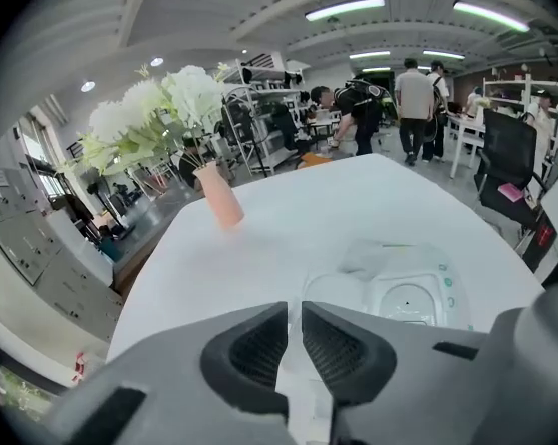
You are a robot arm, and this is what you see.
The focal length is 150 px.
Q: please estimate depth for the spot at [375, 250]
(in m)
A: 0.180 metres
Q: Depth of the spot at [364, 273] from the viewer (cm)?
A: 16.0 centimetres
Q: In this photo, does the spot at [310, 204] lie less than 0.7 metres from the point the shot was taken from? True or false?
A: True
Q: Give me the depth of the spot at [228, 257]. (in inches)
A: 9.9 inches
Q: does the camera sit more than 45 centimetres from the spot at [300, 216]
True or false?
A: False
